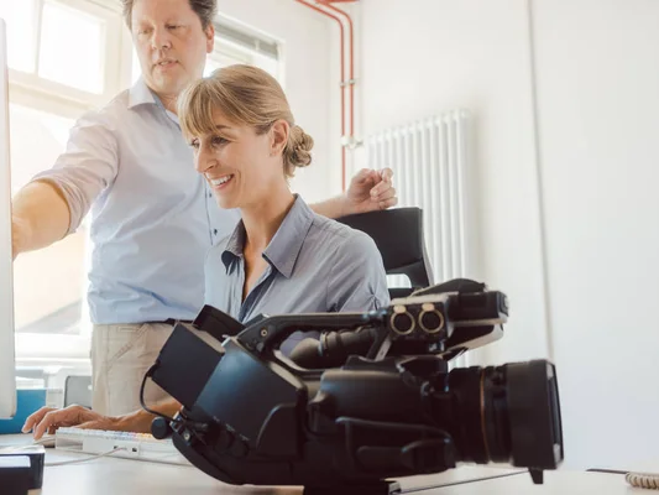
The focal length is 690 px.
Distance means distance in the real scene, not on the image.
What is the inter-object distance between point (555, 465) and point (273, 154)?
3.05 ft

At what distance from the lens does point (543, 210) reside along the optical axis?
273 centimetres

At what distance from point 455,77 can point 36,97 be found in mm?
1768

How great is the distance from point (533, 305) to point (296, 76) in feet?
5.48

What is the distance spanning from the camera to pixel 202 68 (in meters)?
1.68

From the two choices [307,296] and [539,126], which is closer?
[307,296]

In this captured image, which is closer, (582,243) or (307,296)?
(307,296)

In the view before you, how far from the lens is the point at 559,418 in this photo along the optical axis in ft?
1.70

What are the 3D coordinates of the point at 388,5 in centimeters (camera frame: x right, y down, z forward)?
(30, -121, 346)

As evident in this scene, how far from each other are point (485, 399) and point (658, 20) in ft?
7.93

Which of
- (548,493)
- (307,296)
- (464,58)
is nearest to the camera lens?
(548,493)

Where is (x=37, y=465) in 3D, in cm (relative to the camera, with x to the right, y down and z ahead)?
(-28, 21, 65)

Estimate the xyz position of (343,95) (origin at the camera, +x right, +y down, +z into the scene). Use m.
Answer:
(0.07, -0.78, 3.57)

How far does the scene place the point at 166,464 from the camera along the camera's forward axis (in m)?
0.86

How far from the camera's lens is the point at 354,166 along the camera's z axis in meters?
3.49

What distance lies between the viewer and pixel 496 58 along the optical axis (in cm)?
295

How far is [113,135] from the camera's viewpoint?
1.54 metres

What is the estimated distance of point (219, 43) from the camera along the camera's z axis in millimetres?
3246

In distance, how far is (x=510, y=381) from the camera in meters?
0.50

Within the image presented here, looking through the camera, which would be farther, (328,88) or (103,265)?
(328,88)

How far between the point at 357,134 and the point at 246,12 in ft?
2.62

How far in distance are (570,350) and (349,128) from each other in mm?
1582

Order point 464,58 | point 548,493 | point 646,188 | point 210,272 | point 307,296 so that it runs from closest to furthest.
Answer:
point 548,493 < point 307,296 < point 210,272 < point 646,188 < point 464,58
